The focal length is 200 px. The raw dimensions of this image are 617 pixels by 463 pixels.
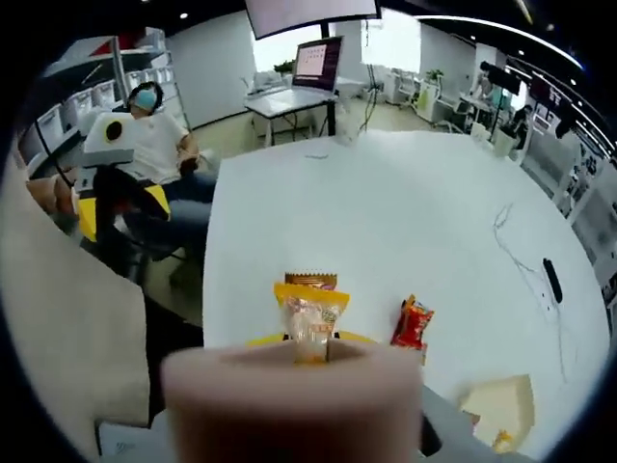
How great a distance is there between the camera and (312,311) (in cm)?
11.9

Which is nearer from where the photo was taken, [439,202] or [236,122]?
[439,202]

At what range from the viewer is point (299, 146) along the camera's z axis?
560 mm

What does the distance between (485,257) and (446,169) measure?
294mm

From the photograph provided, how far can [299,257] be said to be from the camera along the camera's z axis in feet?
1.018

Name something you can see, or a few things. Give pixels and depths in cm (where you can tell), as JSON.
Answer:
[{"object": "red packet", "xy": [413, 325], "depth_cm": 18.4}, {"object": "yellow-orange wrapped snack", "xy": [308, 318], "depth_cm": 11.5}, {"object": "black remote", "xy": [551, 280]}, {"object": "thin cable", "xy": [498, 235]}]

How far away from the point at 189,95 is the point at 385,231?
474.9cm

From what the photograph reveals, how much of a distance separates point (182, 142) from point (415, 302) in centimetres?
109.4

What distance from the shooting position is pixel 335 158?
494 millimetres

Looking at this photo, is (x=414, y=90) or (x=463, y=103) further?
(x=414, y=90)

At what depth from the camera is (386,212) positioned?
1.173 ft

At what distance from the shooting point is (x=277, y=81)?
1700 mm

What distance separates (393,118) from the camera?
2.792 meters

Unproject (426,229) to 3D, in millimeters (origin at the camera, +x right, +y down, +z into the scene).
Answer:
(205, -17, 325)

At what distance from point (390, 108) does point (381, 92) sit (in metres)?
0.632

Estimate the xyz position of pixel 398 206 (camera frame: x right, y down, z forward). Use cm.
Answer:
(16.7, -6.1, 36.6)

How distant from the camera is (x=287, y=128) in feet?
7.740

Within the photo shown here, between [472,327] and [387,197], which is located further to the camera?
[387,197]
